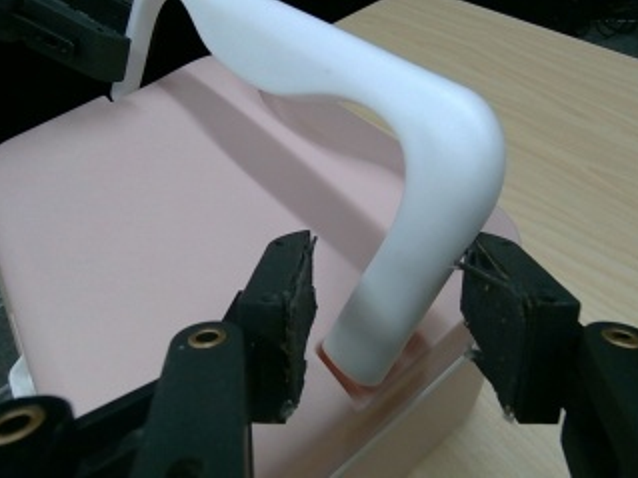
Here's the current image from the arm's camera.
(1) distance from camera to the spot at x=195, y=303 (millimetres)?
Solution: 147 mm.
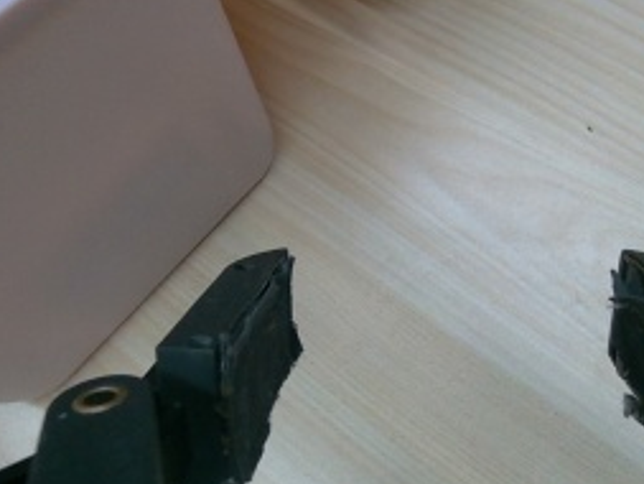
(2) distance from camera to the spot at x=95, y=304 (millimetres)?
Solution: 206 mm.
